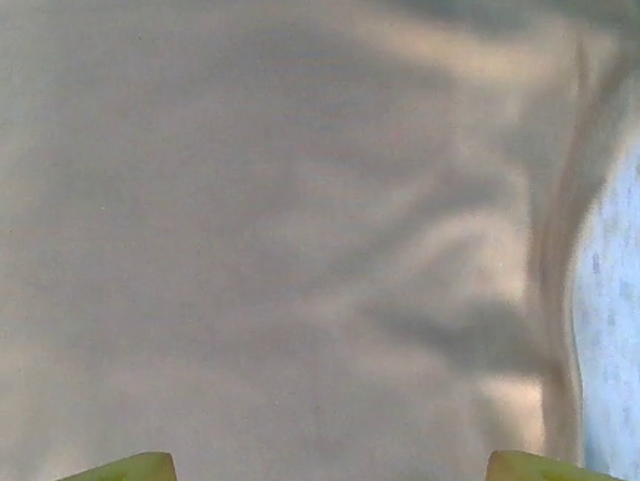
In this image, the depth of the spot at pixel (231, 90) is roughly 195 millimeters.
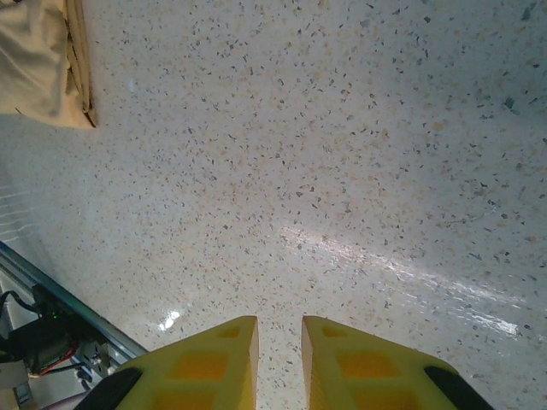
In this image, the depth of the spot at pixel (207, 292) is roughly 279 millimeters.
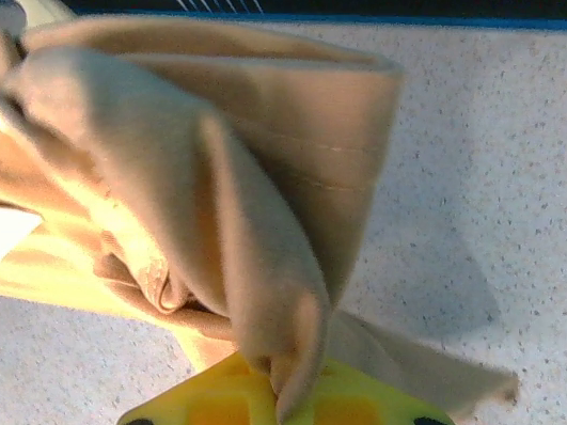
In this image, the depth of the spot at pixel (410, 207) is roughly 324 millimeters.
